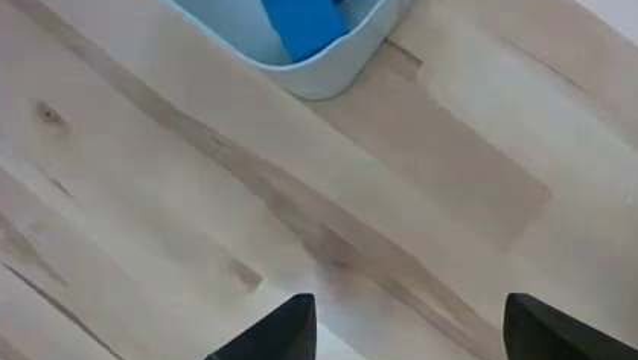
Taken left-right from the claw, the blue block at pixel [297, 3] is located 48 millimeters left.
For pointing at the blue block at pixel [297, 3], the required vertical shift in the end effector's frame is up.
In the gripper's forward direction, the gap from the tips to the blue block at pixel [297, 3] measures 164 millimeters.
